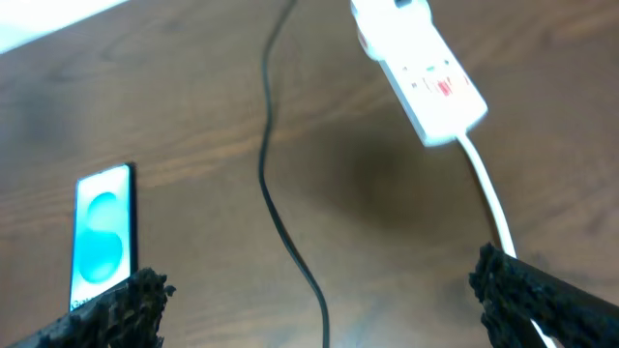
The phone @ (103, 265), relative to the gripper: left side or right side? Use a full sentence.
For alignment with the phone @ (103, 265), the direction of travel is left.
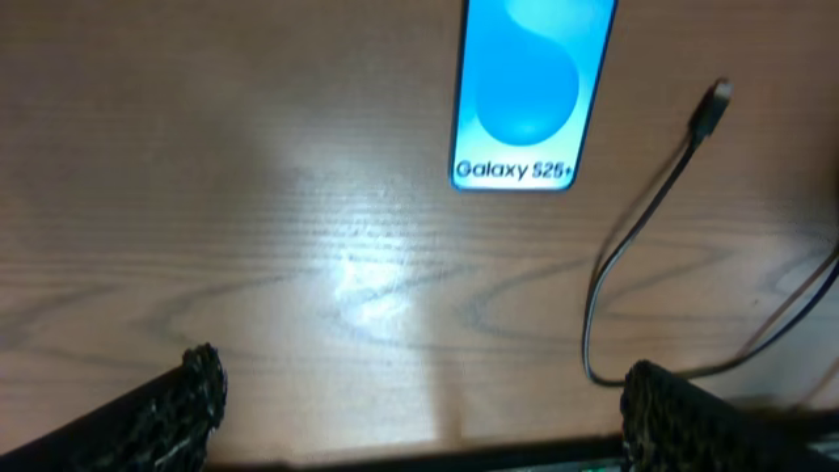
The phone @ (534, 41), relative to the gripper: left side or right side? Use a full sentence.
For alignment with the phone @ (534, 41), the direction of travel is right.
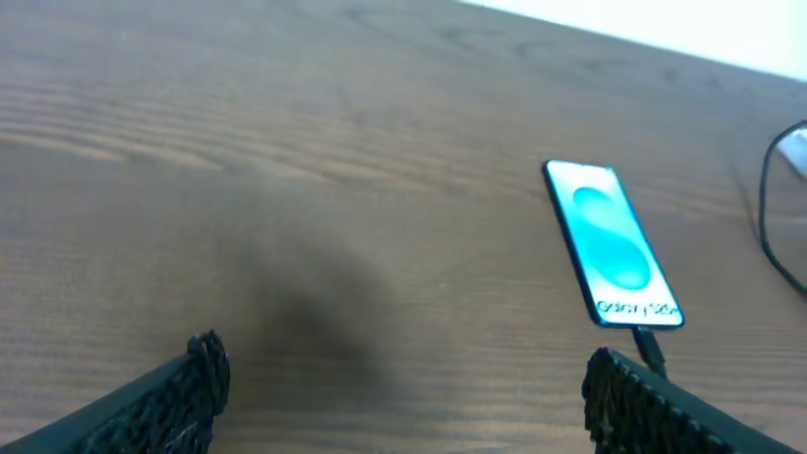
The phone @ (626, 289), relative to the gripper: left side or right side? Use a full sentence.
For alignment with the phone @ (626, 289), the direction of travel is right.
